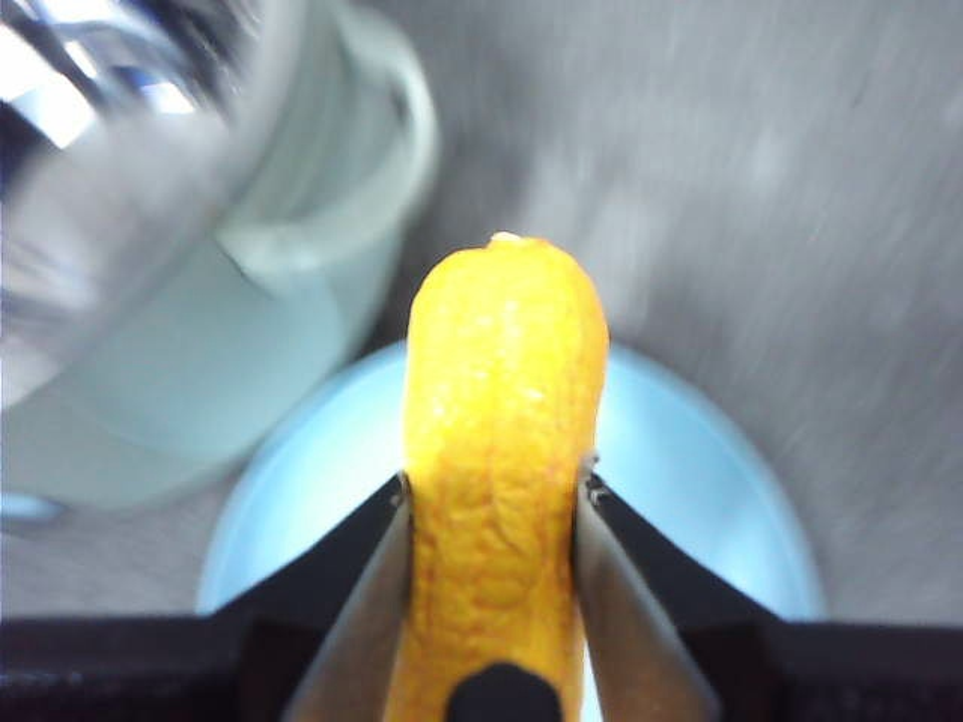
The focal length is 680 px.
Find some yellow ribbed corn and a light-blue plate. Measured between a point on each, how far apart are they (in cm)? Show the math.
Yellow ribbed corn: at (506, 331), depth: about 11.8 cm
Light-blue plate: at (677, 459), depth: about 24.4 cm
Gap across the image: about 7.6 cm
Depth gap = 24.4 - 11.8 = 12.6 cm
Total distance = sqrt(gap across the image^2 + depth gap^2) = sqrt(7.6^2 + 12.6^2) = 14.7 cm
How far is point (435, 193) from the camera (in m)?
0.294
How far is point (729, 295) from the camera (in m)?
0.269
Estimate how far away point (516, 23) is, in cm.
31.6
